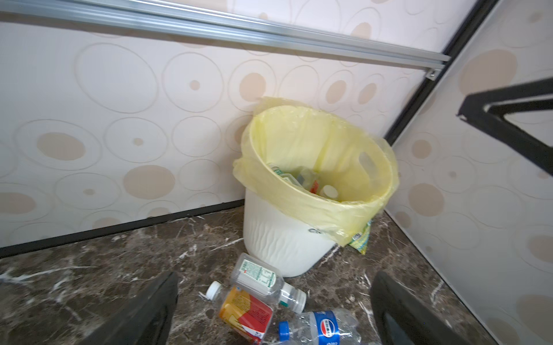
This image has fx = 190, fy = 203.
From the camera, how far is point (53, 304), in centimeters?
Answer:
35.1 cm
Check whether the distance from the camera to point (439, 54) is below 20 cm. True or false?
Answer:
false
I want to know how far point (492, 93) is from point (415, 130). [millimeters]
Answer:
587 mm
